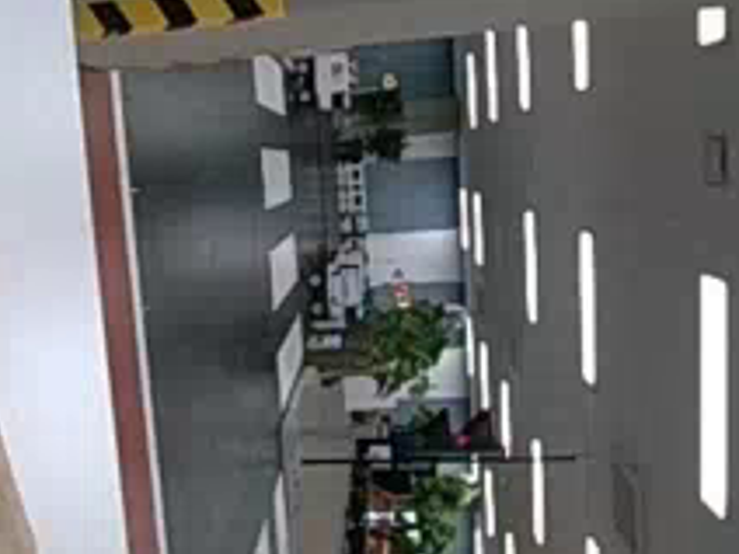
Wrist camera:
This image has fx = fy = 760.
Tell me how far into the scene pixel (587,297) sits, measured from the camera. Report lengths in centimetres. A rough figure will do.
664 cm

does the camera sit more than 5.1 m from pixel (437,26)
no

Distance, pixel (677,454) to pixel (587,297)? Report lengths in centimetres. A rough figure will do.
196 cm

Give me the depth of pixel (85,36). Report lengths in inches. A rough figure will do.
82 in

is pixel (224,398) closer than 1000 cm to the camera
yes

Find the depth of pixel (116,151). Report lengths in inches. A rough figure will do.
115 in

